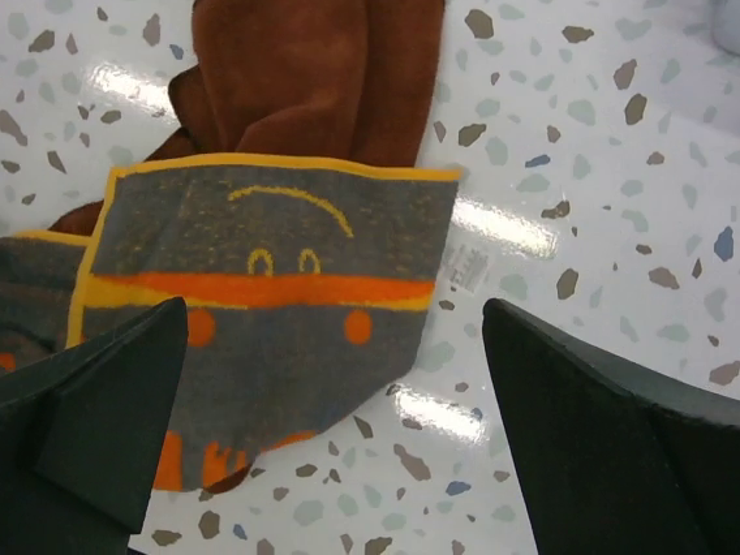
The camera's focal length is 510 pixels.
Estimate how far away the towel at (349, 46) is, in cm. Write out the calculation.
Actual size ≈ 15.7 cm
Endpoints: (192, 42), (438, 49)
Apparent size = √((438 - 192)² + (49 - 42)²) = 246 px
Depth = focal length × actual size / apparent size = 510 × 15.7 / 246 = 32.5 cm
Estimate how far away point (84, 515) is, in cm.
9.0
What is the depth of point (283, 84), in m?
0.318
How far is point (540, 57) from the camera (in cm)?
32.5
